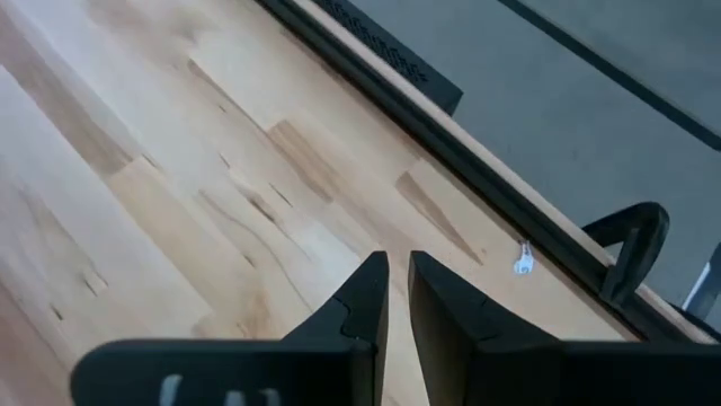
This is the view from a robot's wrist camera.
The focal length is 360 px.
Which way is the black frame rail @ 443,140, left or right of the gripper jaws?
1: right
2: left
1
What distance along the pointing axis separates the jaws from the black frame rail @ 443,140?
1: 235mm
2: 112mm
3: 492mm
1
